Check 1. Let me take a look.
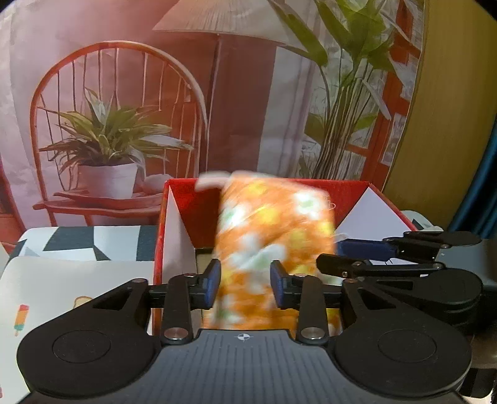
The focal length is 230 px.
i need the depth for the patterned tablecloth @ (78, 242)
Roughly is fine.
About 32 centimetres
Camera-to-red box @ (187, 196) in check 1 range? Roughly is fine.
About 27 centimetres
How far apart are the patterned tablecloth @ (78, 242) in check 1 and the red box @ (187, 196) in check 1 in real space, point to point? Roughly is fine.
About 23 centimetres
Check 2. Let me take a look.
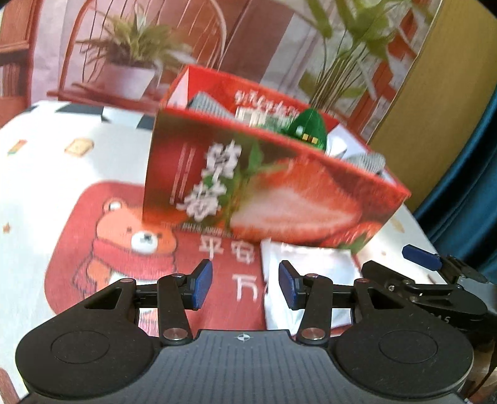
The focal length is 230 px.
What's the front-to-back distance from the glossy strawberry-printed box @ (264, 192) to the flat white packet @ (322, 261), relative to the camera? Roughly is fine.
About 5 centimetres
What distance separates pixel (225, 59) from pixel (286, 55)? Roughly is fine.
About 14 centimetres
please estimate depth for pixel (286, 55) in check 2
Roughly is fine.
About 47 centimetres
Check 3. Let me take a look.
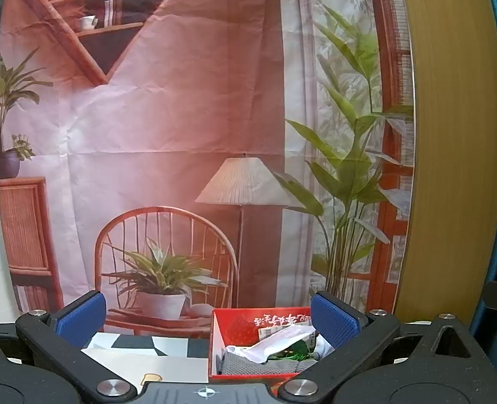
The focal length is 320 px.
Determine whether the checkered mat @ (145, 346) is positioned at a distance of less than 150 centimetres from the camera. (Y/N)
Y
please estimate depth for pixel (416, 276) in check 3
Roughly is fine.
About 82 centimetres
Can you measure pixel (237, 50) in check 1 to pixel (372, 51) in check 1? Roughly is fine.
About 28 centimetres
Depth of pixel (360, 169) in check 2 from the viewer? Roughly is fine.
About 21 centimetres
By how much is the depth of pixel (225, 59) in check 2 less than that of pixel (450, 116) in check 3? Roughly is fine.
24 centimetres
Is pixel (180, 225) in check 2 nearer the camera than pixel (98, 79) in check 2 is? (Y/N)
Y
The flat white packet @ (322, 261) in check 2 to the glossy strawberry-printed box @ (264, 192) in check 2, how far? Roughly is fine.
About 12 centimetres
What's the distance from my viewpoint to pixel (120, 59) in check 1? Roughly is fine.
About 29 centimetres
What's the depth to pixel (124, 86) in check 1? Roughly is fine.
About 32 centimetres
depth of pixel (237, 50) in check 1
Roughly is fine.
About 33 centimetres
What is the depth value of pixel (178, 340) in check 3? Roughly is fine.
About 71 centimetres
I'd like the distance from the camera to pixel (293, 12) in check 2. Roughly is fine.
About 39 centimetres
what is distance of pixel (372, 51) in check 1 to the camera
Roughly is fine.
About 35 centimetres
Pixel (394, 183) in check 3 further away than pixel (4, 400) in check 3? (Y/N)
Y
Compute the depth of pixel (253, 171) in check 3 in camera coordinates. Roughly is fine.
About 78 centimetres
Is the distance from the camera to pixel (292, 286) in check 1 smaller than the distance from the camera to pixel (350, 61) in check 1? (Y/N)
Y
